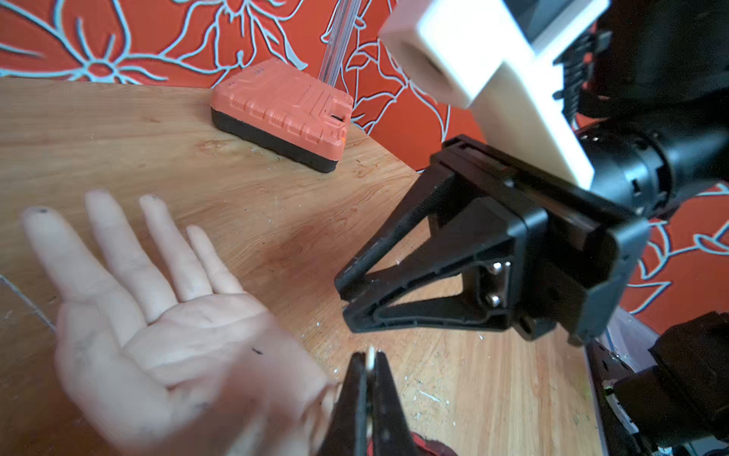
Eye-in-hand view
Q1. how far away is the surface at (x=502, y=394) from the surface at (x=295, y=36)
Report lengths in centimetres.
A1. The distance of the surface at (x=295, y=36) from the surface at (x=502, y=394) is about 70.2 centimetres.

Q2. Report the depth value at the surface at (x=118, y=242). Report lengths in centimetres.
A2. Measured from the camera, the surface at (x=118, y=242) is 14.7 centimetres away.

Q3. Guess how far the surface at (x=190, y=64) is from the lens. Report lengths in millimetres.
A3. Measured from the camera, the surface at (x=190, y=64) is 426 millimetres away.

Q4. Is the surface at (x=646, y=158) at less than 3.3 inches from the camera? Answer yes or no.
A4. No.

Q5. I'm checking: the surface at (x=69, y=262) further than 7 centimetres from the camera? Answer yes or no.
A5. Yes.

